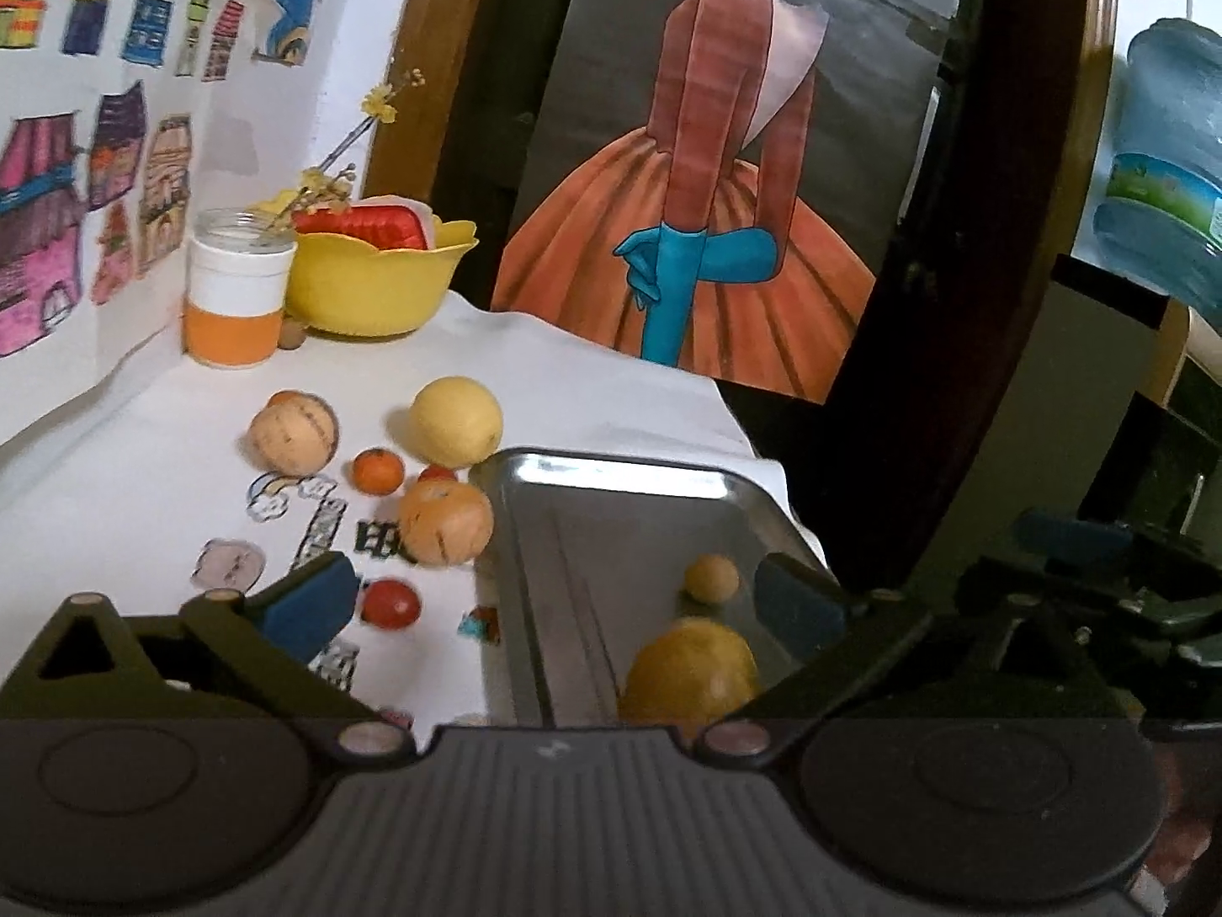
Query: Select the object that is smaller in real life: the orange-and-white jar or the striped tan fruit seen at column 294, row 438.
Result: The striped tan fruit
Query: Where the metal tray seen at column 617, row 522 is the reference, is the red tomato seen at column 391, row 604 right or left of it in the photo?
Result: Left
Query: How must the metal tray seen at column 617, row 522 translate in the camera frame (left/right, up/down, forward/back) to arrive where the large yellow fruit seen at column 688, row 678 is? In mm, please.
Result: 5mm right, then 18mm down, then 190mm back
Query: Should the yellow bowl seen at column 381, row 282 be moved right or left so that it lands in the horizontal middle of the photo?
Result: Right
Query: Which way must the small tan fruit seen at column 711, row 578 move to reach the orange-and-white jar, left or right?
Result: Left
